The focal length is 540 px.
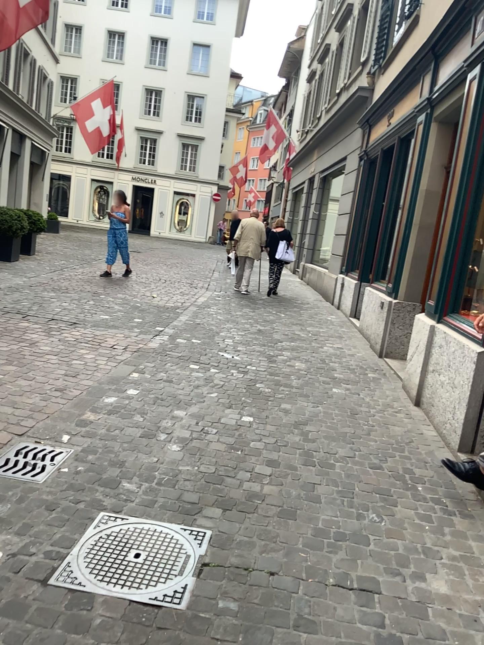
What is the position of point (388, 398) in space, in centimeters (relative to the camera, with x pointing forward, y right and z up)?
(458, 126, -71)

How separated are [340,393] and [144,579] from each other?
2.86m

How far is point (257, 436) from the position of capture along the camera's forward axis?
3479mm

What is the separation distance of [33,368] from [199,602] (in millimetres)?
2761

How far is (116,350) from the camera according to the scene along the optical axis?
4945 millimetres

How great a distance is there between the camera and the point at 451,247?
14.9 ft

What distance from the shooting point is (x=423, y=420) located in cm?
406

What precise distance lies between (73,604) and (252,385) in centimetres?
280

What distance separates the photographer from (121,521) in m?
2.35

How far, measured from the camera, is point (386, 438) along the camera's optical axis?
365 centimetres

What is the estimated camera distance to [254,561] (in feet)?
7.11

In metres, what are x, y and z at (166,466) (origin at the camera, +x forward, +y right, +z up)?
(2.92, -0.41, -0.82)

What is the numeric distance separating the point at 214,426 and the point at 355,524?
128 centimetres

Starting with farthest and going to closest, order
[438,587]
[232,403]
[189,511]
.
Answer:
[232,403] → [189,511] → [438,587]

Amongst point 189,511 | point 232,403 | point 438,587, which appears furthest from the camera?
point 232,403

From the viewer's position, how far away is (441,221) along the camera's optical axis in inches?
183

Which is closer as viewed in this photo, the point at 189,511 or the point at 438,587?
the point at 438,587

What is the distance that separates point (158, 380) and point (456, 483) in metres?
2.31

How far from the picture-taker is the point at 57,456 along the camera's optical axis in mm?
2877

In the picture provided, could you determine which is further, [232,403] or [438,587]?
[232,403]

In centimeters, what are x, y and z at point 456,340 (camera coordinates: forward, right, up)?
(389, 156, -18)

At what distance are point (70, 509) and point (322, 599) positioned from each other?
1167 millimetres

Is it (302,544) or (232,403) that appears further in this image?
(232,403)
